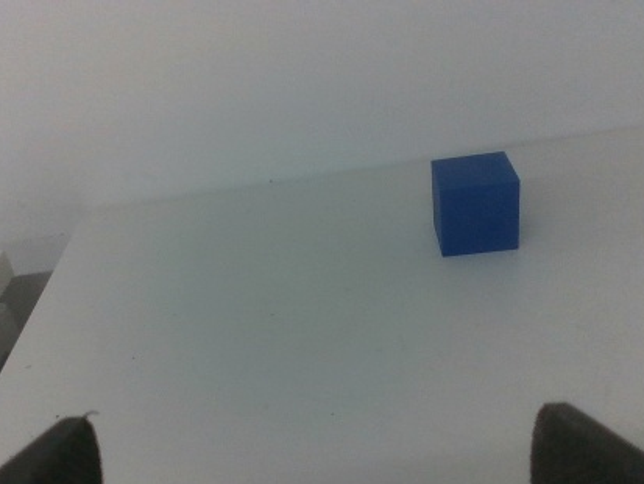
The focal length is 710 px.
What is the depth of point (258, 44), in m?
0.565
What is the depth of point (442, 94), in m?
0.589
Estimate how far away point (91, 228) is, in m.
0.610
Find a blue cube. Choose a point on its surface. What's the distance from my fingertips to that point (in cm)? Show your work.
Where the fingertips would meet: pixel (316, 465), depth ≈ 11.9 cm
Blue cube: pixel (474, 180), depth ≈ 44.5 cm
Ahead = object depth - fingertip depth = 44.5 - 11.9 = 32.6 cm
Right of the fingertips ≈ 11.1 cm
Down from the fingertips ≈ -9.5 cm
Straight-line distance = sqrt(ahead^2 + right^2 + down^2) = sqrt(32.6^2 + 11.1^2 + (-9.5)^2) = 35.7 cm
